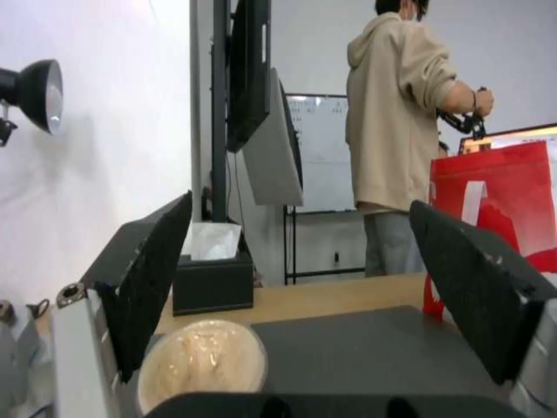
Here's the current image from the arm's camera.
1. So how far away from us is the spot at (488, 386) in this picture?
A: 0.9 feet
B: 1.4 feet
B: 1.4 feet
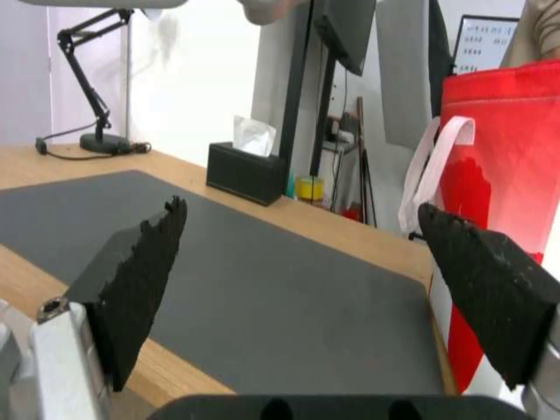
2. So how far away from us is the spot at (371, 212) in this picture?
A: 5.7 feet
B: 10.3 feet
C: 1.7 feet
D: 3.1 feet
B: 10.3 feet
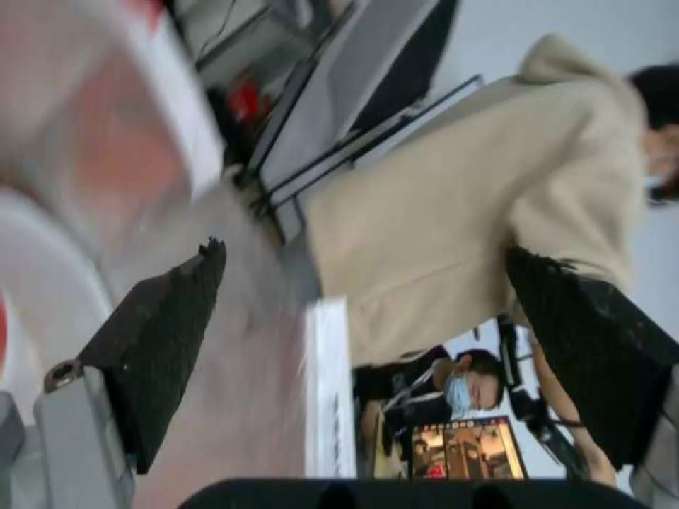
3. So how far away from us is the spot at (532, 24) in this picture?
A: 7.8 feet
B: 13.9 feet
A: 7.8 feet
